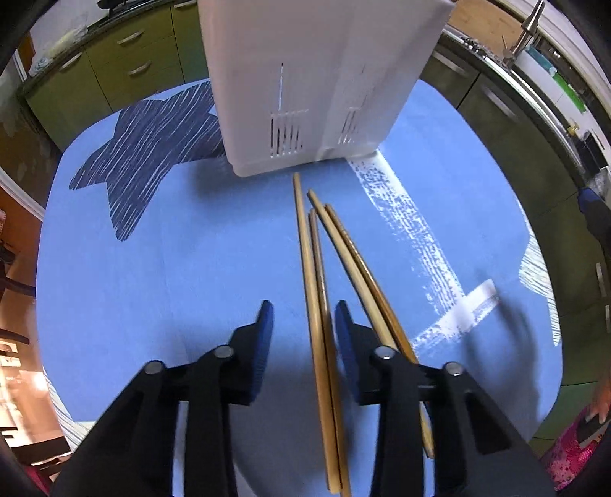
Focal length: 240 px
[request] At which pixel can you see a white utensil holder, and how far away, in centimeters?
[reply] column 317, row 76, 10.4 centimetres
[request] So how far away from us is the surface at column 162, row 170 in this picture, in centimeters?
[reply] The depth is 17.1 centimetres.
